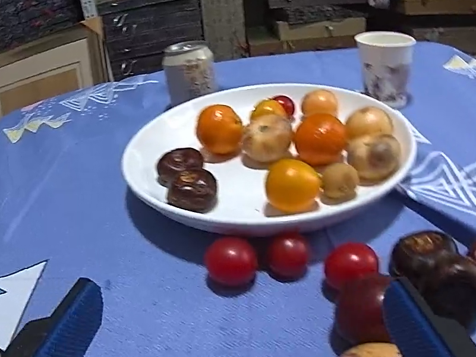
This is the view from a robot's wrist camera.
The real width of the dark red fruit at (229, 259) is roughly 32 millimetres.
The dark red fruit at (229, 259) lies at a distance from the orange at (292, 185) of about 68 millimetres.
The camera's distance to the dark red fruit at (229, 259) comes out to 212 millimetres.
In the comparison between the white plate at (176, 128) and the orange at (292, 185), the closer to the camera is the orange.
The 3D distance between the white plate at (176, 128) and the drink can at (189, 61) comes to 99 millimetres.
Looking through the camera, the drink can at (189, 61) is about 422 millimetres away.
